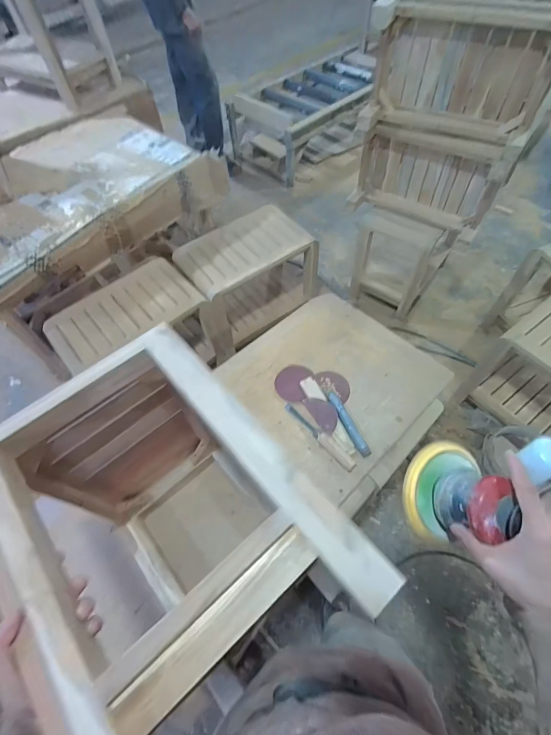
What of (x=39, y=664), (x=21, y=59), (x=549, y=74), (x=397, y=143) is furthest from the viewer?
(x=21, y=59)

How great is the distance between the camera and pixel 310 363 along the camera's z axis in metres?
1.037

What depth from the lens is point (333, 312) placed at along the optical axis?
114.9 cm

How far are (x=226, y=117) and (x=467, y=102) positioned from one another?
1715mm

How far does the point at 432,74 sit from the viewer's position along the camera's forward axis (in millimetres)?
1084

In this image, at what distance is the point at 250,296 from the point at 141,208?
60.8 cm

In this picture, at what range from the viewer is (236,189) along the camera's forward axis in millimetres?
2122

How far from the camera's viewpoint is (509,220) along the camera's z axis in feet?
6.606

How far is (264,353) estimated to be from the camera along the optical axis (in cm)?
110.3

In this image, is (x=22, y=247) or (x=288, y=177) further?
(x=288, y=177)

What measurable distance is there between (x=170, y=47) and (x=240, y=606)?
2764 mm

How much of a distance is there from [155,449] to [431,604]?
1.004 m

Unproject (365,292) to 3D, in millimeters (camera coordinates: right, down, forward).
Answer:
(445, -371, 1746)

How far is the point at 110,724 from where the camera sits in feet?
0.960

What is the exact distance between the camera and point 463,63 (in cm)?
103.1

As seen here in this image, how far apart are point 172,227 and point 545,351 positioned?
73.80 inches

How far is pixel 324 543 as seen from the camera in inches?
13.92

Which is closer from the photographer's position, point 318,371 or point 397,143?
point 318,371

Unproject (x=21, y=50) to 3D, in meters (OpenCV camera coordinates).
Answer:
(-1.098, -1.371, 1.520)

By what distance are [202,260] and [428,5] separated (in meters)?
0.989

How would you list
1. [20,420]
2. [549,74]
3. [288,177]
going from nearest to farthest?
[20,420], [549,74], [288,177]

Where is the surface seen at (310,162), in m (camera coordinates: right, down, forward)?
(0.226, -1.334, 2.293)

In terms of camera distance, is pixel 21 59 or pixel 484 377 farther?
pixel 21 59
